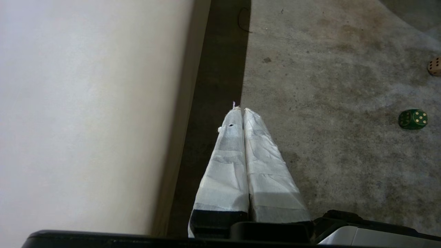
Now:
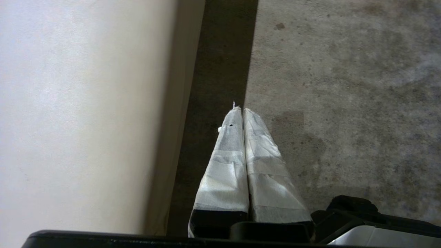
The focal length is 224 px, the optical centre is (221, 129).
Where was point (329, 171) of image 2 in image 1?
[318, 188]
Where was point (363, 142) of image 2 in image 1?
[346, 161]
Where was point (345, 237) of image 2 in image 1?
[332, 237]
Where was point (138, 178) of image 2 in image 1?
[155, 159]
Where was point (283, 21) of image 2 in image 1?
[270, 56]
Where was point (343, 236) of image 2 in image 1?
[330, 236]
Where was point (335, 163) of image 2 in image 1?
[323, 180]
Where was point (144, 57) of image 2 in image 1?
[164, 68]
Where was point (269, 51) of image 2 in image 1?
[259, 81]
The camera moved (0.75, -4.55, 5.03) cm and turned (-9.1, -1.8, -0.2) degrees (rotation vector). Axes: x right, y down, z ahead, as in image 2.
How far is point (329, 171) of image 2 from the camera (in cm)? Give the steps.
Match in image 1: (318, 188)
Lens distortion: small
Without the rotation = (318, 188) rotated by (9.1, 1.8, 0.2) degrees = (323, 152)
Parallax in y = 152 - 171 = -19 px
Pixels from centre = 152 - 129 = 23 px
Depth = (focal length * move down - pixels from centre * move ahead) / parallax = (224 * (-4.55) - 23 * 5.03) / (-19) = (-1019.2 - 115.69) / (-19) = -1134.89 / (-19) = 59.7 cm
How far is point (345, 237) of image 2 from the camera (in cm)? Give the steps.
Match in image 1: (332, 237)
Lens distortion: small
Without the rotation = (332, 237) rotated by (9.1, 1.8, 0.2) degrees = (334, 198)
Parallax in y = 198 - 237 = -39 px
Pixels from centre = 198 - 129 = 69 px
Depth = (focal length * move down - pixels from centre * move ahead) / parallax = (224 * (-4.55) - 69 * 5.03) / (-39) = (-1019.2 - 347.07) / (-39) = -1366.27 / (-39) = 35.0 cm
